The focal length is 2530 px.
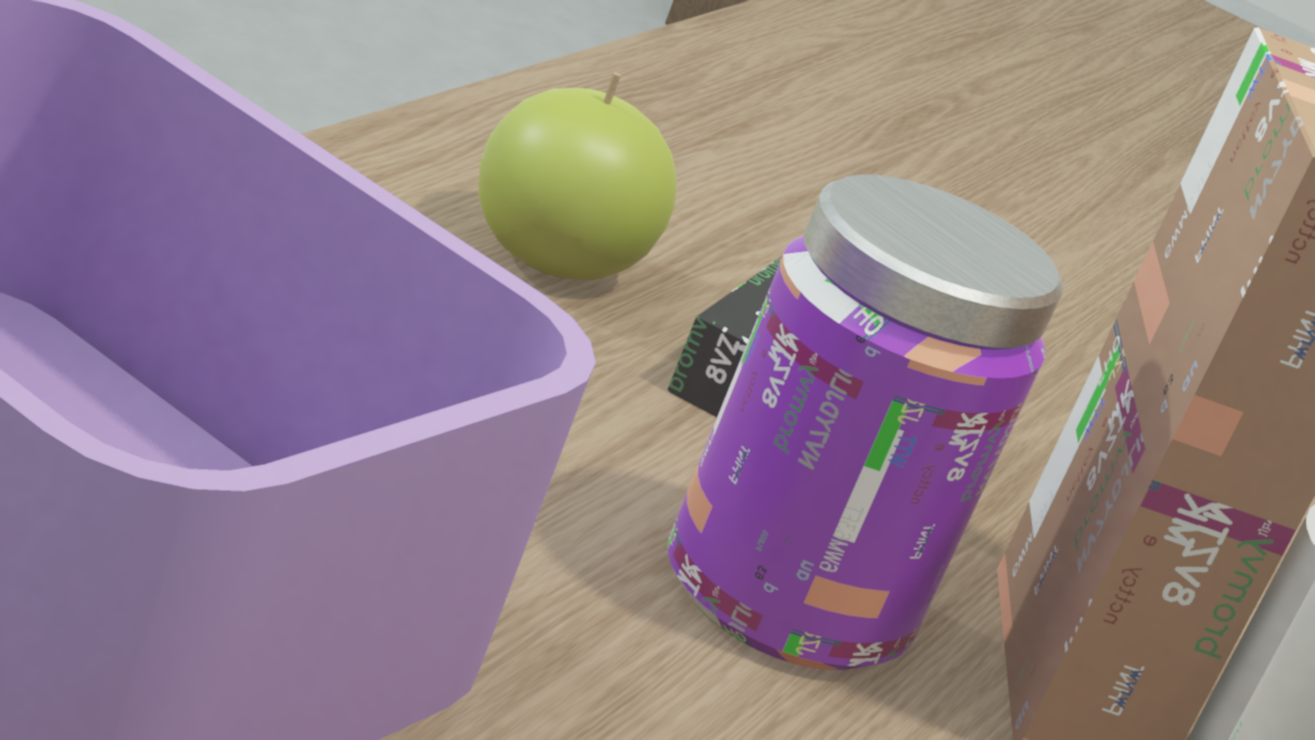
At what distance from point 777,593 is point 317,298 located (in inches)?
5.39

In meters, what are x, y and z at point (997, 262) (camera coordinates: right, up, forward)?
(0.084, 0.027, 0.626)

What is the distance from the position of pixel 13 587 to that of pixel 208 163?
0.180m

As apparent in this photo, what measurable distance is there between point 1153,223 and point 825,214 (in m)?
0.474

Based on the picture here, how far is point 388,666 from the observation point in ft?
1.800

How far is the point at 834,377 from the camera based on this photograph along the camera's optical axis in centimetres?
61.5

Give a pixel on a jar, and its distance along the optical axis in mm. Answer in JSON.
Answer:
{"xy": [863, 423], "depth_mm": 616}

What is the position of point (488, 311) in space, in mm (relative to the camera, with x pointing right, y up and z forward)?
(-39, 14, 589)

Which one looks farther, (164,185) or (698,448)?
(698,448)

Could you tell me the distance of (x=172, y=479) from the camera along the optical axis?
463 mm

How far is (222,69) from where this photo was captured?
295.2 cm

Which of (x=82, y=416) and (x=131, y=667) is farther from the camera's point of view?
(x=82, y=416)

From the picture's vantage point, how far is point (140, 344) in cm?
65.6

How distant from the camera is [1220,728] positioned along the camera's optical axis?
2.084ft

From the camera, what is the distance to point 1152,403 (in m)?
0.635

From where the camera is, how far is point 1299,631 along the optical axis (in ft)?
1.636

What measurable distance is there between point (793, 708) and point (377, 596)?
0.146 metres
